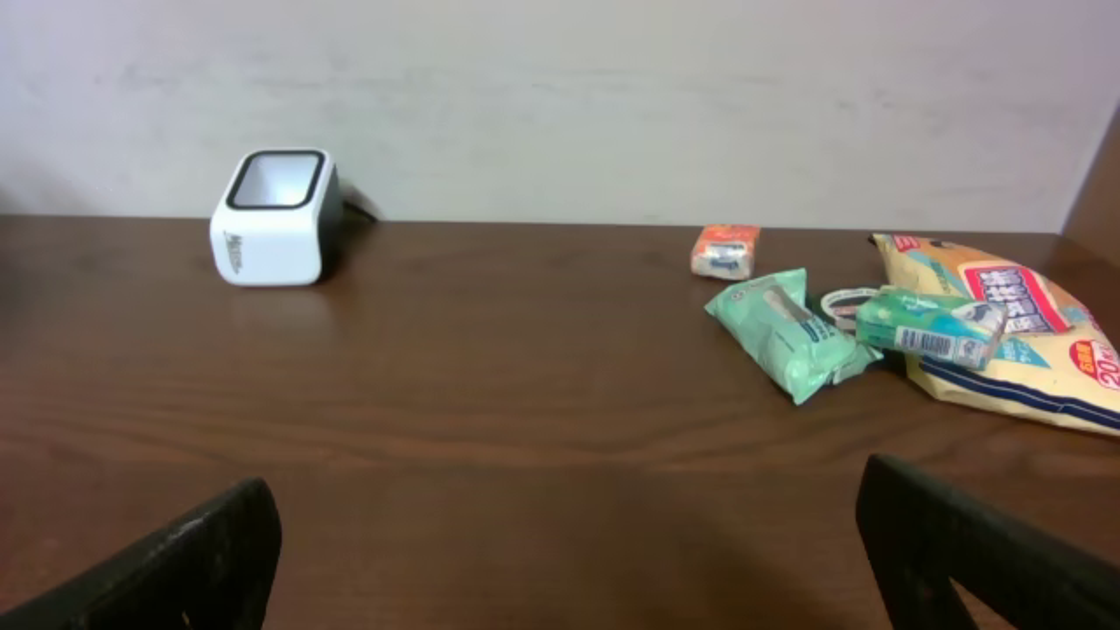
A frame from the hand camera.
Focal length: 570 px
The direct distance between the teal pouch located at 802,350 and the yellow bag located at 1047,382 works out to 14 cm.
The width across the small orange packet located at 721,251 works out to 5 cm.
Between the teal pouch located at 802,350 and the small orange packet located at 721,251, the one lying at greater depth is the small orange packet.
